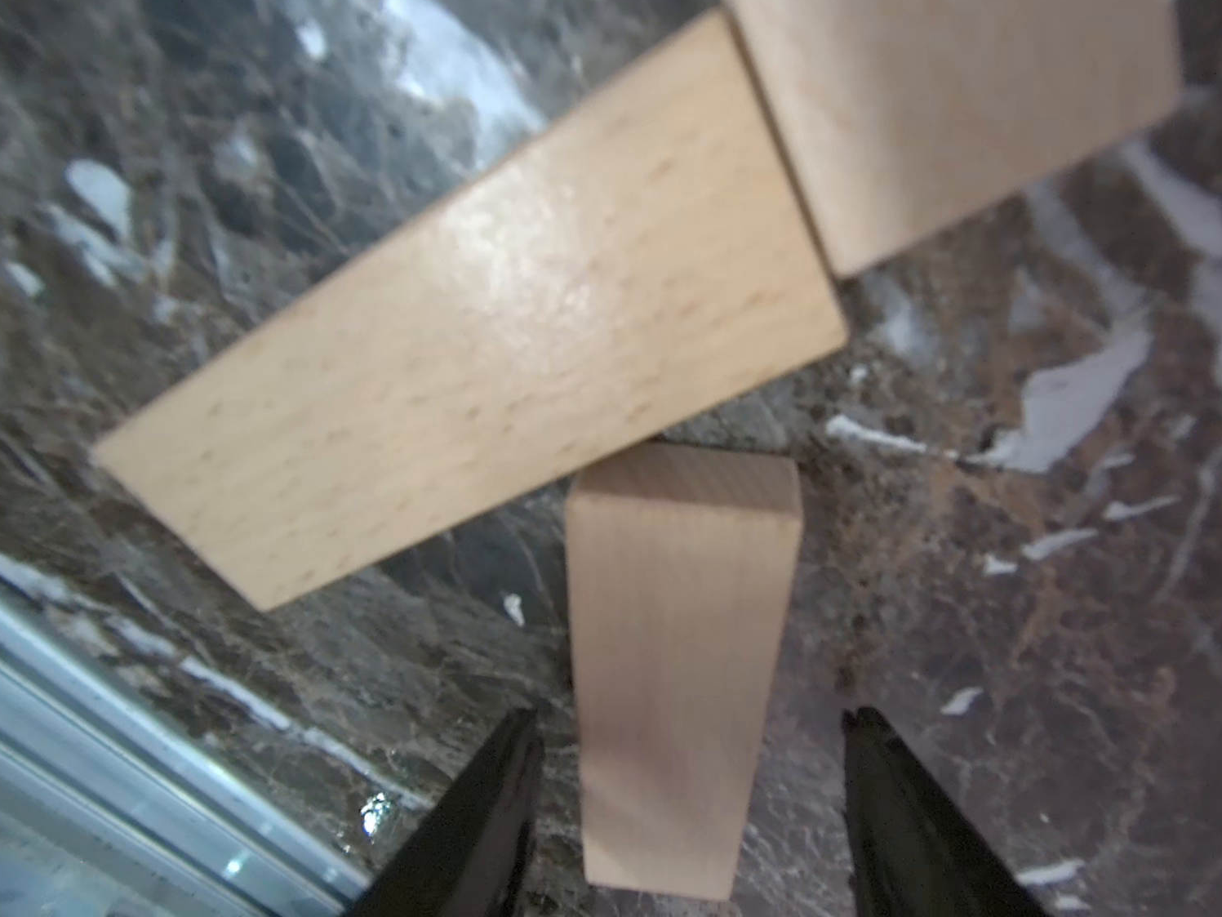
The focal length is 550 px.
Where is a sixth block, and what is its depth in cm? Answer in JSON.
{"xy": [675, 674], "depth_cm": 7.9}
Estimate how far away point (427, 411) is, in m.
0.062
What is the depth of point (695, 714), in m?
0.082
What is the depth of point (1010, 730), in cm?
10.0
